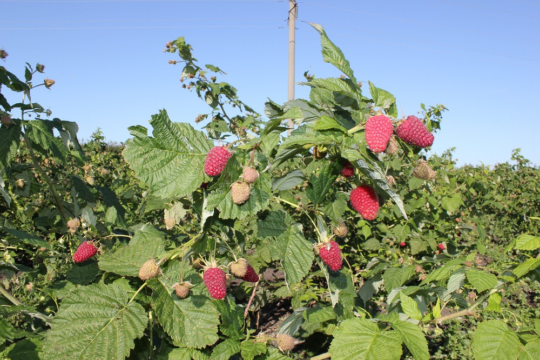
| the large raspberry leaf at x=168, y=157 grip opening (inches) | 2.3 |
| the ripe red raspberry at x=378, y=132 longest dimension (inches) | 1.0 |
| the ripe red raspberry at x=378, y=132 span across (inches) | 0.7 |
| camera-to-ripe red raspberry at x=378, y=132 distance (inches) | 13.2 |
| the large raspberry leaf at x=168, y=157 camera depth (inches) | 15.1 |
